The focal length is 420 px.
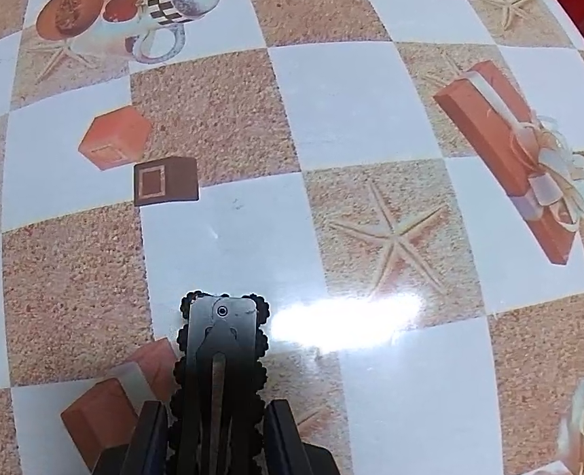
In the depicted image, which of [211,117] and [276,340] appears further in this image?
[211,117]

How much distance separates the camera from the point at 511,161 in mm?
174

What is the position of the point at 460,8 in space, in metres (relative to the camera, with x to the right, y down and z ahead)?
(0.103, -0.136, 0.205)

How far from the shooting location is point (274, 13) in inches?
7.57

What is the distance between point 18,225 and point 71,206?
27mm

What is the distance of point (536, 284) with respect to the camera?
15.7cm

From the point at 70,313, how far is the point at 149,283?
3.4 centimetres

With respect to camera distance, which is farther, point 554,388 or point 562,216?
point 562,216

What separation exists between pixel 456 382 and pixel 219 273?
0.098 m

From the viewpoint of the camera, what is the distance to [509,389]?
0.144 metres

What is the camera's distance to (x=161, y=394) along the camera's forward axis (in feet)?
0.442

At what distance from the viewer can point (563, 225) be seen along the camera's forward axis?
0.543 feet

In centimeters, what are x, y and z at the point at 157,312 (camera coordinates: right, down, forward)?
(-4.8, 2.7, 14.4)

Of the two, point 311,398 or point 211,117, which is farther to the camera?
point 211,117

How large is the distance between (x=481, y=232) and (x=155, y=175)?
0.134m

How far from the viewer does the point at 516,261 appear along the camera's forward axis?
6.28 inches

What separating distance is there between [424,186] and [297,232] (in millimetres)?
58

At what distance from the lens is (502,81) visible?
189 mm

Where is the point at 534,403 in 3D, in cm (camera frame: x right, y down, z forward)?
(10.4, 6.1, 14.2)

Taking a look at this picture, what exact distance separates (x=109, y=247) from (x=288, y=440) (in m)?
0.101

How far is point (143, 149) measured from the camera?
16.4cm
